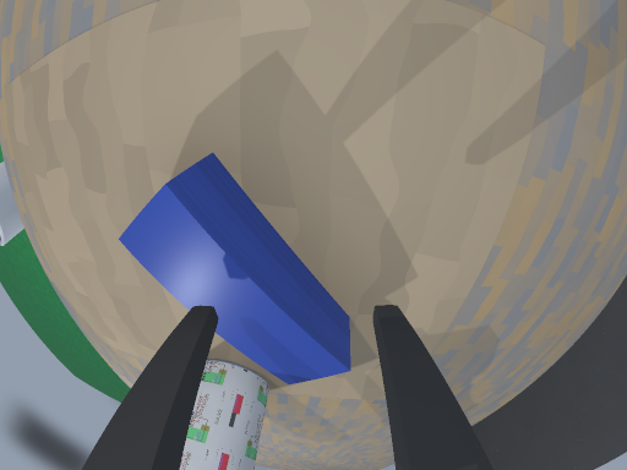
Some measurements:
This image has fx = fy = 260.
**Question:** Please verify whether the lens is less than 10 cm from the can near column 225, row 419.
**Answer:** no

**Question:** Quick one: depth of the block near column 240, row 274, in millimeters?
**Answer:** 88

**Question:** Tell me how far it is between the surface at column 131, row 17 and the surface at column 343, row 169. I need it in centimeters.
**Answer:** 12.5

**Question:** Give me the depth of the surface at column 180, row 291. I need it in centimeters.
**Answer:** 9.7

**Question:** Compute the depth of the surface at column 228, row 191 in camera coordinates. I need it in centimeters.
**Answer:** 10.0

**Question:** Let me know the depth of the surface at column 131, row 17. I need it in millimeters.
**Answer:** 66

